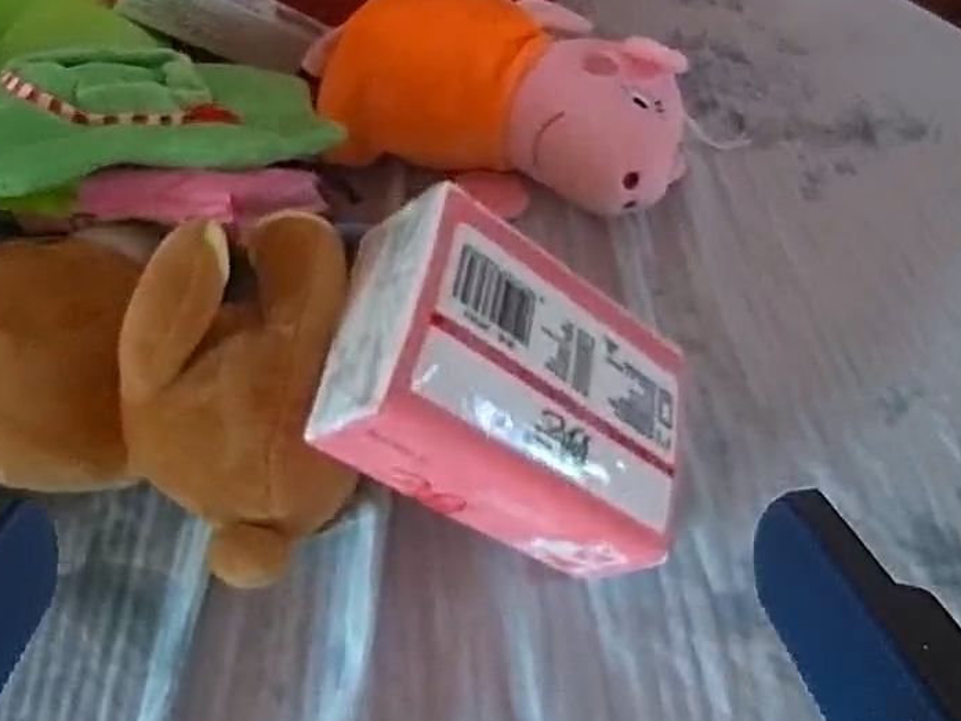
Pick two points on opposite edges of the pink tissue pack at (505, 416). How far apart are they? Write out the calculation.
Real size ≈ 8.7 cm
Opposite edges: (457, 517), (575, 274)
Size in pixels = √((575 - 457)² + (517 - 274)²) = 270 px
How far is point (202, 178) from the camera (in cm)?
29.6
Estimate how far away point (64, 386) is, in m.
0.260
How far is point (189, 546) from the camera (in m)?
0.308
